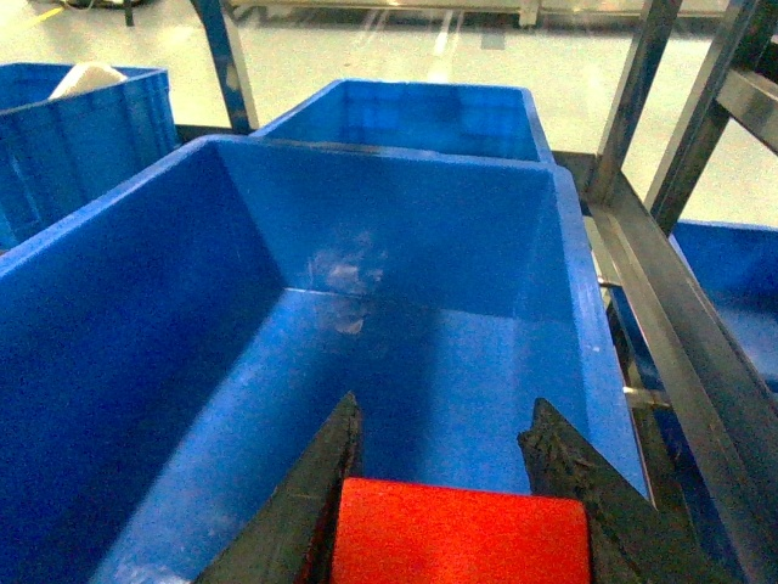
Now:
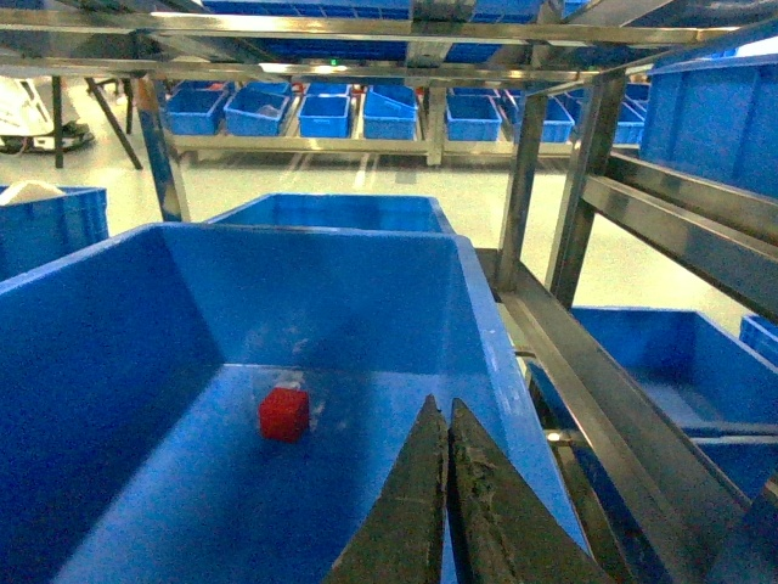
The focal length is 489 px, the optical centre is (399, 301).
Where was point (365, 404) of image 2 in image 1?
[431, 350]
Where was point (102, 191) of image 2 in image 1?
[164, 73]
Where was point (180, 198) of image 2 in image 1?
[241, 79]
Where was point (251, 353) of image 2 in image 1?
[313, 279]
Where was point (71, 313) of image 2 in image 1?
[124, 253]
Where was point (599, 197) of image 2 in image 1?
[739, 101]
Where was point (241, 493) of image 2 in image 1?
[300, 446]
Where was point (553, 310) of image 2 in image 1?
[653, 240]
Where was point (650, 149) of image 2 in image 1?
out of view
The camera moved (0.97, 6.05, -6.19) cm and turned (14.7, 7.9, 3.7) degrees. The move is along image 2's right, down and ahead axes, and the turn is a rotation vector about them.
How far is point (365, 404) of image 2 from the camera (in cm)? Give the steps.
Match in image 1: (431, 350)
Lens distortion: small
With the camera's turn undone = (431, 350) rotated by (-14.7, -7.9, -3.7) degrees = (371, 483)
Parallax in y = 483 − 404 = 79 px
Pixels from centre = 483 − 301 = 182 px
Depth = (focal length × move down − pixels from centre × move ahead) ÷ parallax = (489 × 6.05 − 182 × (-6.19)) ÷ 79 = (2958.45 − (-1126.58)) ÷ 79 = 4085.03 ÷ 79 = 51.7 cm
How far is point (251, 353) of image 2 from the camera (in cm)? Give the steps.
Match in image 1: (313, 279)
Lens distortion: small
With the camera's turn undone = (313, 279) rotated by (-14.7, -7.9, -3.7) degrees = (241, 416)
Parallax in y = 416 − 353 = 63 px
Pixels from centre = 416 − 301 = 115 px
Depth = (focal length × move down − pixels from centre × move ahead) ÷ parallax = (489 × 6.05 − 115 × (-6.19)) ÷ 63 = (2958.45 − (-711.85)) ÷ 63 = 3670.3 ÷ 63 = 58.3 cm
